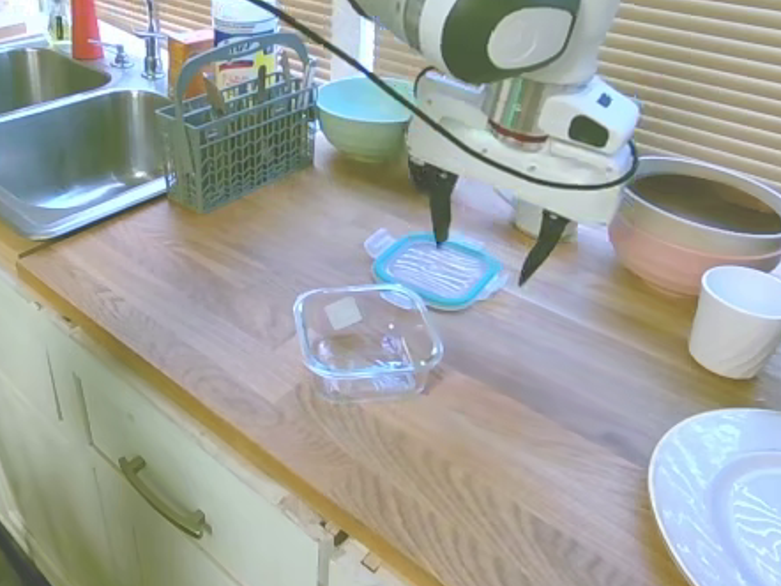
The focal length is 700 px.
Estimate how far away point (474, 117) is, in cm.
61.3
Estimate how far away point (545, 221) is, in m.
0.628
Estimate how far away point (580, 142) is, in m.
0.559
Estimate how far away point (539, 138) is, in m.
0.581
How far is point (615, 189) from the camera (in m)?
0.564
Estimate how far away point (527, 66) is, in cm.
48.5
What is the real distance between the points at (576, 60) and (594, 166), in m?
0.094
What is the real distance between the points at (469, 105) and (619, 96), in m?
0.119
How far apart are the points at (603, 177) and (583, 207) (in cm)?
3.4
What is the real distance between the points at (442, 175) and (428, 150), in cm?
3.0
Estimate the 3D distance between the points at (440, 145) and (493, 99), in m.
0.085
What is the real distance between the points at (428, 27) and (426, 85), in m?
0.165
